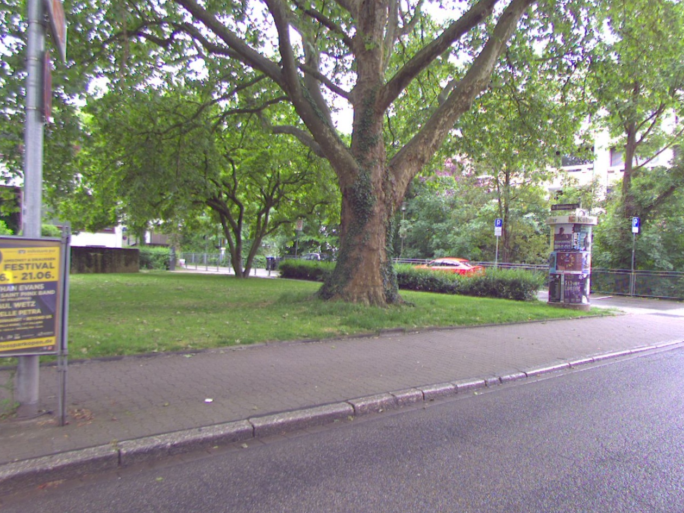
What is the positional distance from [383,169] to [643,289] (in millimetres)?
21547

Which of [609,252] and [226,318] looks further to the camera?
[609,252]

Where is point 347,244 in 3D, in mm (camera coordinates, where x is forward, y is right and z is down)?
(12329, 141, -264)

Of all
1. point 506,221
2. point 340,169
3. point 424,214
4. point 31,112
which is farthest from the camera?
point 424,214

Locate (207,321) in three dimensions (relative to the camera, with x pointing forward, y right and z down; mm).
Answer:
(9473, -2351, 1102)

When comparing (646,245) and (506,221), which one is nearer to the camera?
(646,245)

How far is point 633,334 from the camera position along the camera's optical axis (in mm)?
11689

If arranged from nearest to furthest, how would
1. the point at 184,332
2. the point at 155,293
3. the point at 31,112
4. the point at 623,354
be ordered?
the point at 31,112 < the point at 184,332 < the point at 623,354 < the point at 155,293

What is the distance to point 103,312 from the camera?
1040 centimetres

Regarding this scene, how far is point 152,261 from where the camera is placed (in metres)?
34.3

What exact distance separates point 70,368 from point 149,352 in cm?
104

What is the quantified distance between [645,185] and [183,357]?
25577 millimetres

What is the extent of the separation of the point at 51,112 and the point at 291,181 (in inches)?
822

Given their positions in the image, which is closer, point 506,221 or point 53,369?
point 53,369

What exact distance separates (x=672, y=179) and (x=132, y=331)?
81.5 feet

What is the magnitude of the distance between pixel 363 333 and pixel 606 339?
510cm

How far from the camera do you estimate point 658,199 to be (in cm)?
2471

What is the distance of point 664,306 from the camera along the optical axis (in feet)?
62.3

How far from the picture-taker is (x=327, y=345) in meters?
8.58

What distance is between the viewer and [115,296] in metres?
13.8

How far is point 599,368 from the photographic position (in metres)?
8.23

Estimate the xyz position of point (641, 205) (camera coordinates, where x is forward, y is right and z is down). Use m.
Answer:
(25.33, 14.18, -2.32)

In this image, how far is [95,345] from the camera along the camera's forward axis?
726cm
